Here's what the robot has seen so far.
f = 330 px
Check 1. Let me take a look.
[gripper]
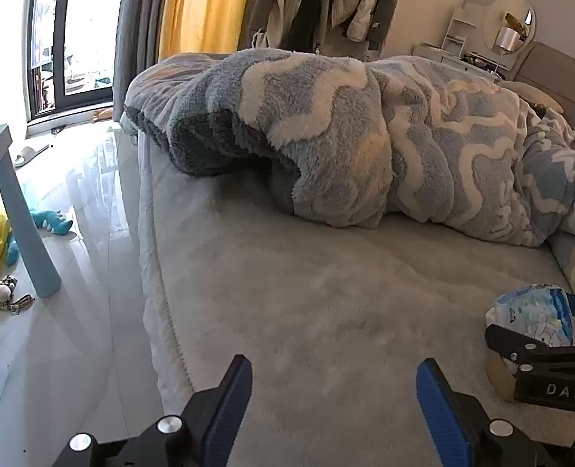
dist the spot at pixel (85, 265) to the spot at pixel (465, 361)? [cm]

Straight-line distance, the spot at pixel (85, 265) to the spot at pixel (465, 361): 93.1 centimetres.

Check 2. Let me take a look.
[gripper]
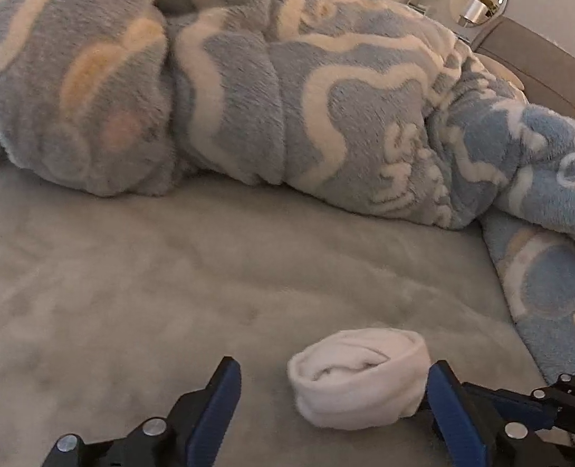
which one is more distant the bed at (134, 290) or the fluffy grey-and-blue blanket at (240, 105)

Measured from the camera, the farther of the bed at (134, 290) and the fluffy grey-and-blue blanket at (240, 105) is the fluffy grey-and-blue blanket.

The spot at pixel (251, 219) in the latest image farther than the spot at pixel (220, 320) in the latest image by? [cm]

Relative to the camera, the spot at pixel (251, 219) in the latest image is deeper than the spot at pixel (220, 320) in the latest image by 6.7 centimetres.

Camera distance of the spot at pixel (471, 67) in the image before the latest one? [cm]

The camera sees the spot at pixel (471, 67) in the image before the latest one at a depth of 167.0 centimetres.

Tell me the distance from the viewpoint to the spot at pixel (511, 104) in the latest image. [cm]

The spot at pixel (511, 104) in the latest image appears at a camera distance of 25.0 centimetres.

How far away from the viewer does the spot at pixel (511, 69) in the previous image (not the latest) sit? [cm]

The range from the camera to the spot at pixel (511, 69) in the previous image (not the latest) is 151.5 centimetres.

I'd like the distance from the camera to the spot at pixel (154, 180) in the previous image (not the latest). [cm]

The estimated depth of the spot at pixel (154, 180) in the previous image (not the latest) from the camera is 38.9 centimetres.

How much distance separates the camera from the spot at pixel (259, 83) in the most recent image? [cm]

Measured from the camera, the spot at pixel (259, 83) in the most recent image is 18.6 centimetres away.

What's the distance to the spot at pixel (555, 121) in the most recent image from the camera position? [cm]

The distance between the lens and the spot at pixel (555, 121) in the most recent image is 20.8 centimetres.

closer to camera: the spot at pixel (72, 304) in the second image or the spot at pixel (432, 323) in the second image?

Measured from the camera, the closer of the spot at pixel (72, 304) in the second image and the spot at pixel (432, 323) in the second image is the spot at pixel (72, 304) in the second image.

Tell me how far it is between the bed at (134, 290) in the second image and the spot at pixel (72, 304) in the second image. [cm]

The straight-line distance between the bed at (134, 290) in the second image and the spot at pixel (72, 304) in the second image is 3.4 centimetres.

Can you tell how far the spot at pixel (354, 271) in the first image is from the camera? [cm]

Seen from the camera, the spot at pixel (354, 271) in the first image lies at a depth of 26.0 centimetres.

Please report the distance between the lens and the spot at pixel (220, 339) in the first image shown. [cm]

The camera sees the spot at pixel (220, 339) in the first image shown at a depth of 19.8 centimetres.

